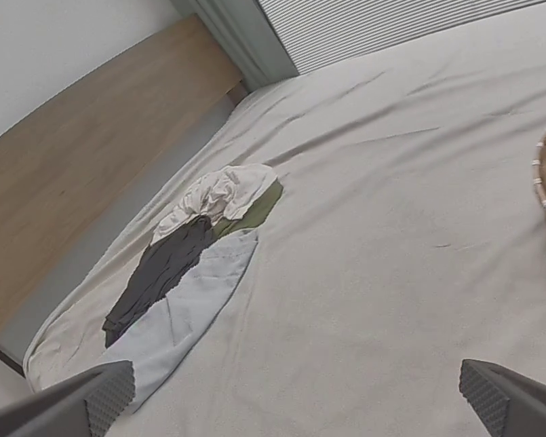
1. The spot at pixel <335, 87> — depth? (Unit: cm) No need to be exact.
110cm, roughly.
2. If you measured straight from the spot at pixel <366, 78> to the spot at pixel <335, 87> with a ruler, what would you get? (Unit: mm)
approx 116mm
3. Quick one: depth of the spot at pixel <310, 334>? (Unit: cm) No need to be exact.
It's 47cm away.
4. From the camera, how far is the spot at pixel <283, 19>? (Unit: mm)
Somewhere near 1411mm.
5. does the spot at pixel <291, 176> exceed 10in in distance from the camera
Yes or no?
yes
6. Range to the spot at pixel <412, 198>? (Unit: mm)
Close to 538mm.
